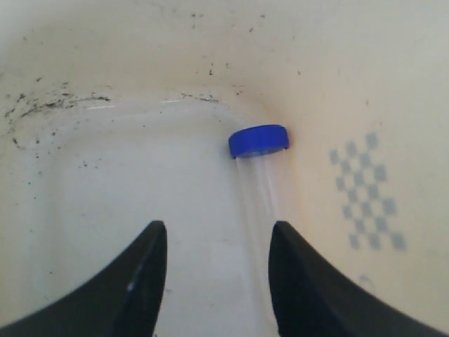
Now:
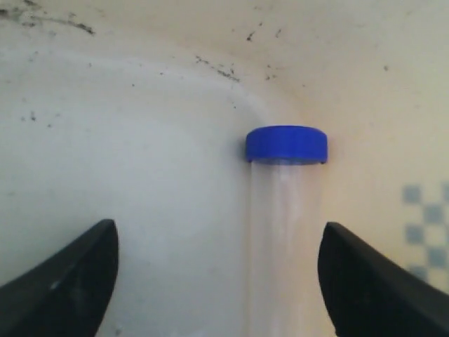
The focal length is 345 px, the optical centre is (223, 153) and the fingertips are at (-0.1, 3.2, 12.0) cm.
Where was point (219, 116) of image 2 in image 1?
[207, 132]
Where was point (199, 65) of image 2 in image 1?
[186, 99]
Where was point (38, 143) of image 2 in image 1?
[94, 180]
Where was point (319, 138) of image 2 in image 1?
[279, 131]
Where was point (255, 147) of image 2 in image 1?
[235, 147]
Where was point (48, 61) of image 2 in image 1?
[86, 126]
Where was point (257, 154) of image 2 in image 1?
[238, 152]
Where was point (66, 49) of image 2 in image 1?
[98, 116]
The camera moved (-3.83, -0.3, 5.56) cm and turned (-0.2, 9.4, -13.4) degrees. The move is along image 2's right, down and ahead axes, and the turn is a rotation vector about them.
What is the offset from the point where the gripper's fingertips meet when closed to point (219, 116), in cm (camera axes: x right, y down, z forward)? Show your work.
In image 1: (207, 132)
Lens distortion: small
Corrected for the turn = (207, 132) rotated by (0.2, -9.4, 13.4) degrees = (155, 120)
Disparity in x = 155 − 219 = -64 px
Pixels from centre = 155 − 223 = -68 px
Depth = (focal length × move right − pixels from centre × move ahead) / disparity = (345 × (-3.83) − (-68) × 5.56) / (-64) = (-1321.35 − (-378.08)) / (-64) = -943.27 / (-64) = 14.7 cm
Right of the camera = (x − centre x) × depth / focal length = (219 − 223) × 14.7 / 345 = -0.2 cm
Down from the camera = (y − centre y) × depth / focal length = (116 − 153) × 14.7 / 345 = -1.6 cm
From the fingertips = (right, down, depth) − fingertips = (-0.2, -1.6, 14.7) − (-0.1, 3.2, 12.0) = (-0.1, -4.8, 2.7) cm
Between the fingers? no
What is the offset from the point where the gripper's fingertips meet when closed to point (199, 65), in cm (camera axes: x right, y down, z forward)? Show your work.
In image 1: (186, 99)
Lens distortion: small
Corrected for the turn = (186, 99) rotated by (0.2, -9.4, 13.4) degrees = (142, 82)
Disparity in x = 142 − 199 = -57 px
Pixels from centre = 142 − 223 = -81 px
Depth = (focal length × move right − pixels from centre × move ahead) / disparity = (345 × (-3.83) − (-81) × 5.56) / (-57) = (-1321.35 − (-450.36)) / (-57) = -870.99 / (-57) = 15.3 cm
Right of the camera = (x − centre x) × depth / focal length = (199 − 223) × 15.3 / 345 = -1.1 cm
Down from the camera = (y − centre y) × depth / focal length = (65 − 153) × 15.3 / 345 = -3.9 cm
From the fingertips = (right, down, depth) − fingertips = (-1.1, -3.9, 15.3) − (-0.1, 3.2, 12.0) = (-1.0, -7.1, 3.3) cm
Between the fingers? no
